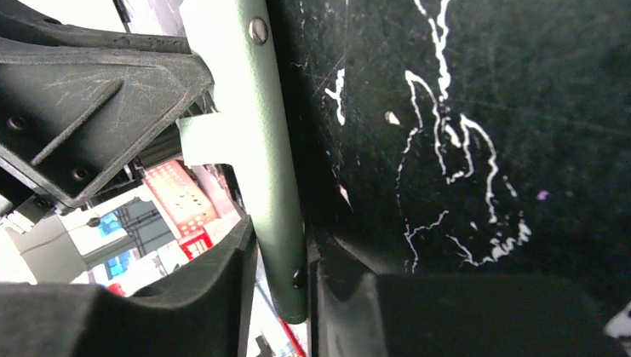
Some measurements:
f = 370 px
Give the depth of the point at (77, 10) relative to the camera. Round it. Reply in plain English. Looking through the camera, the point at (77, 10) is about 51 centimeters away.
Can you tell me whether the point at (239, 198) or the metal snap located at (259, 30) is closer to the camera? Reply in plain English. Looking at the point at (239, 198) and the metal snap located at (259, 30), what sits nearer the lens is the metal snap located at (259, 30).
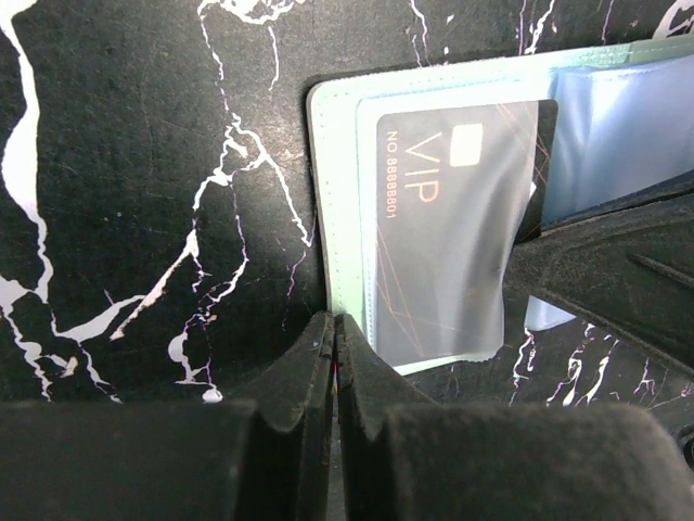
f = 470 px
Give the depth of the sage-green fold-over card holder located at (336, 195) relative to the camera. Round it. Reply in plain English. Looking through the camera, the sage-green fold-over card holder located at (336, 195) is about 13 centimeters away.
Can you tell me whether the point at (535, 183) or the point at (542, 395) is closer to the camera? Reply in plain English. Looking at the point at (535, 183) and the point at (542, 395), what sits nearer the lens is the point at (535, 183).
